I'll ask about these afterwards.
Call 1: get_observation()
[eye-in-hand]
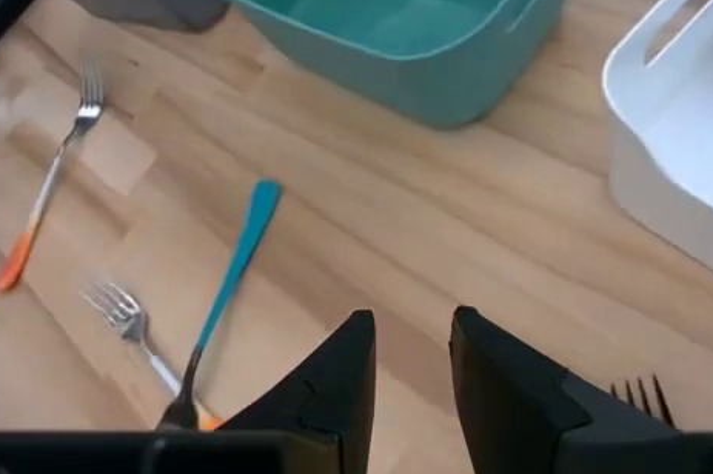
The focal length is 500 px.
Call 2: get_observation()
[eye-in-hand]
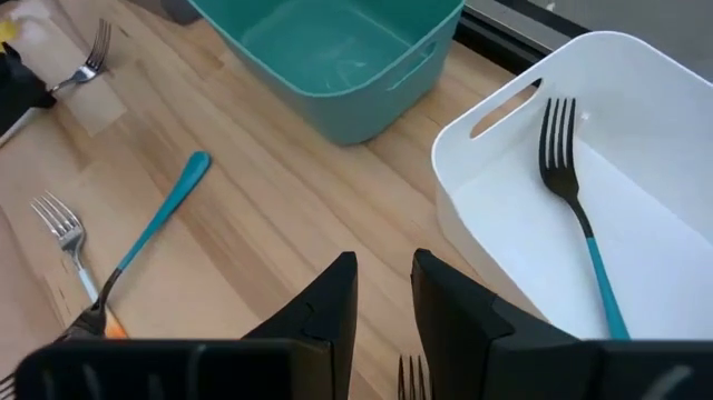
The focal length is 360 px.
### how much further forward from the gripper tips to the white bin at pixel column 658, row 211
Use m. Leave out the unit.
0.120

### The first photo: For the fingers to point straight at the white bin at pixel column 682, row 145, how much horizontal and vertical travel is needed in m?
right: 0.141 and up: 0.015

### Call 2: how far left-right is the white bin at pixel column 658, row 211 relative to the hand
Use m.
right: 0.187

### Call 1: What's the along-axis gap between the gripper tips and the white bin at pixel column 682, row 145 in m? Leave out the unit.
0.145

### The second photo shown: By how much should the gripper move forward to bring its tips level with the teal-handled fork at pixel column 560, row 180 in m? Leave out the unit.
0.136

